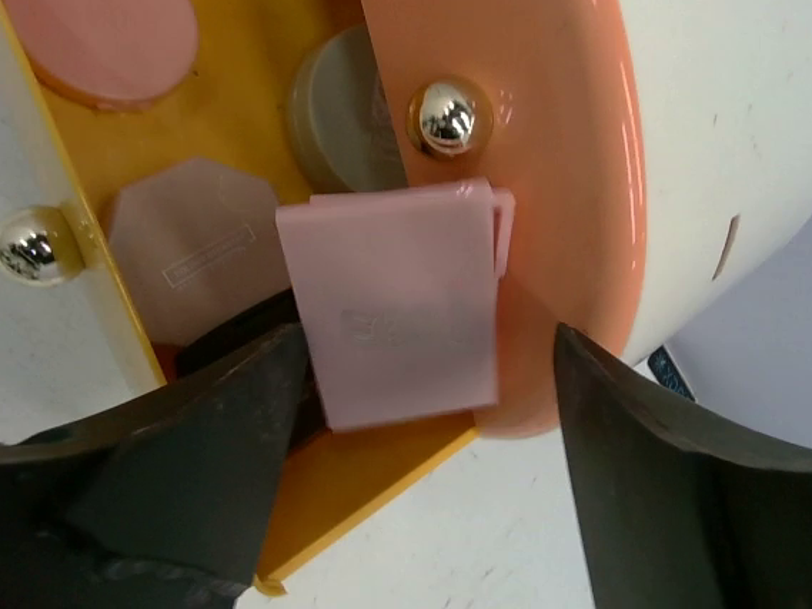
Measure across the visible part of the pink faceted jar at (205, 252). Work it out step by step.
Physical size ≈ 5.2 cm
Endpoints: (168, 169), (234, 316)
Size in pixels = √((234 - 168)² + (316 - 169)²) = 161 px
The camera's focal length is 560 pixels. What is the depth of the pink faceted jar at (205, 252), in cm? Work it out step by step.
Depth = focal length · physical size / size in pixels = 560 · 5.2 / 161 = 18.1 cm
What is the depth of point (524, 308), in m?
0.164
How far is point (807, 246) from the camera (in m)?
0.412
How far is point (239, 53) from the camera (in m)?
0.218
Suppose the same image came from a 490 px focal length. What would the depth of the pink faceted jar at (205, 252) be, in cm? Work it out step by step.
Depth = focal length · physical size / size in pixels = 490 · 5.2 / 161 = 15.8 cm
